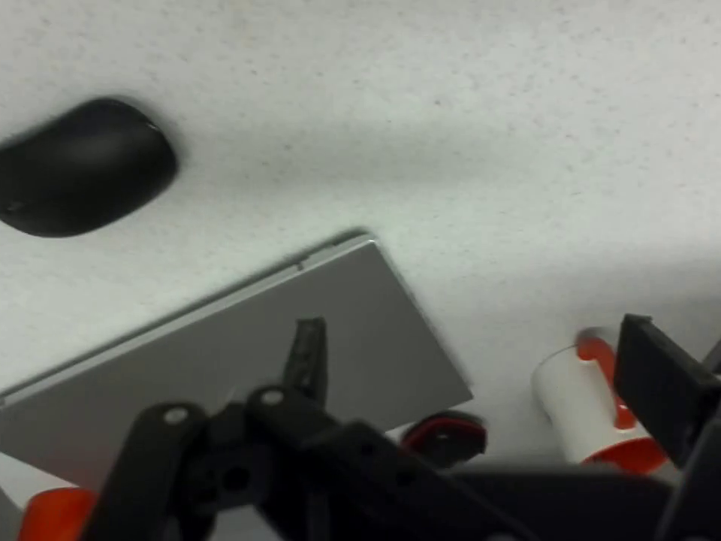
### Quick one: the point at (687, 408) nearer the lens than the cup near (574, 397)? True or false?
True.

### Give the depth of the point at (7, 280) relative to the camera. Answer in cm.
I'd estimate 35.5 centimetres.

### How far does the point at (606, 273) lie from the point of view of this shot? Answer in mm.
About 434 millimetres from the camera.

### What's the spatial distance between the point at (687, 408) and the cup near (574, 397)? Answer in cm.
They're about 36.5 centimetres apart.

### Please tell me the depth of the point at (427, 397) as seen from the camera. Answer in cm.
It's roughly 49.0 centimetres from the lens.

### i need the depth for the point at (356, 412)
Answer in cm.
48.8 centimetres or so.

